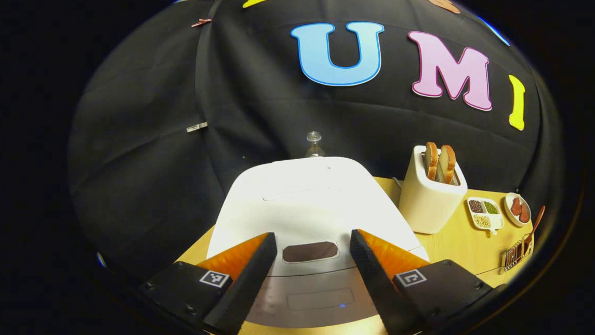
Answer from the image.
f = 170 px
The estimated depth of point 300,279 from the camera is 11.8 cm.
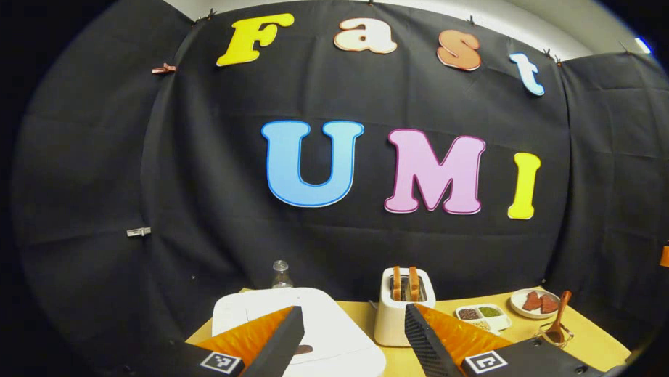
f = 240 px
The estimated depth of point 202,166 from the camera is 71.3 cm.
